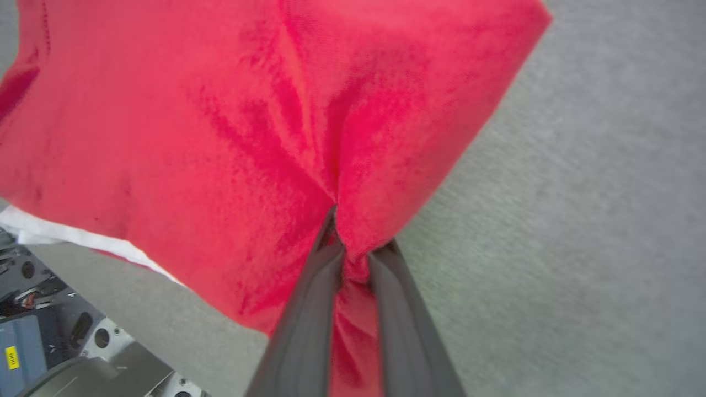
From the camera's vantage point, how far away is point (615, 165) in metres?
0.12

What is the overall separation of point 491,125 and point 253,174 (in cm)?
11.6

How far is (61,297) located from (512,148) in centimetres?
61.2

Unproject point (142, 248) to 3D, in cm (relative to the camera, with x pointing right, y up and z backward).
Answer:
(-11.6, -2.9, -14.6)

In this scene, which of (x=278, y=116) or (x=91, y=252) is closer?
(x=278, y=116)

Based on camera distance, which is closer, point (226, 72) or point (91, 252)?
point (226, 72)

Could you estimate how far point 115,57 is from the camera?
147 millimetres

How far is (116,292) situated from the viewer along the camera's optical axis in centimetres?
15.8

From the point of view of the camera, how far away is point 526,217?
0.12 metres

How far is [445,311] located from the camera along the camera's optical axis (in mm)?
130

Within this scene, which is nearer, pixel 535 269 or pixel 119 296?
pixel 535 269

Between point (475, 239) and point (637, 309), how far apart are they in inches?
3.48

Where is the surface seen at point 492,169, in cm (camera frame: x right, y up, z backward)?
(6.6, 1.3, -12.6)

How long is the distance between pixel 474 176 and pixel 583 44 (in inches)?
3.37

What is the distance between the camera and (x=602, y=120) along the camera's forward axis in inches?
4.90

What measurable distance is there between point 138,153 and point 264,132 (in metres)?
0.08

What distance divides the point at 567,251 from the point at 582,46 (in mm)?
100

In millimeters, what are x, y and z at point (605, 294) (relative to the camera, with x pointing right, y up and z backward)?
(122, -47, -124)

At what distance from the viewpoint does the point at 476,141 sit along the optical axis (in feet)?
0.42

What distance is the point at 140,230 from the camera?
0.480 ft

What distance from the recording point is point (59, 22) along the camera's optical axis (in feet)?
0.49
